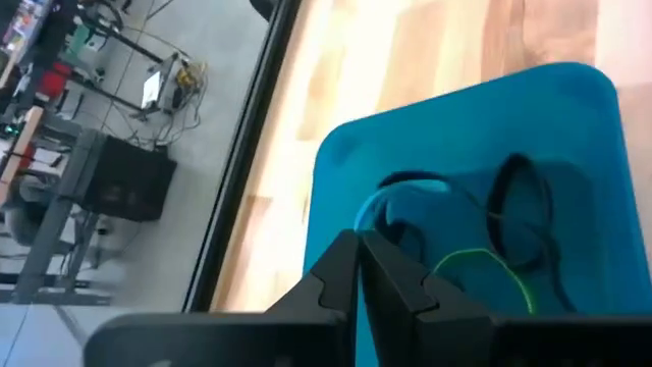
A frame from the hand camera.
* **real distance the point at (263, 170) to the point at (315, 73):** 107 mm
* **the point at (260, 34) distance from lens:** 2322 mm
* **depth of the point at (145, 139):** 2956 mm
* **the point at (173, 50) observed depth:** 3223 mm
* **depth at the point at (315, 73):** 321 mm
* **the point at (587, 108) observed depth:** 119 mm
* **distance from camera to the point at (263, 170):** 324 mm
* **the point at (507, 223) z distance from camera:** 166 mm
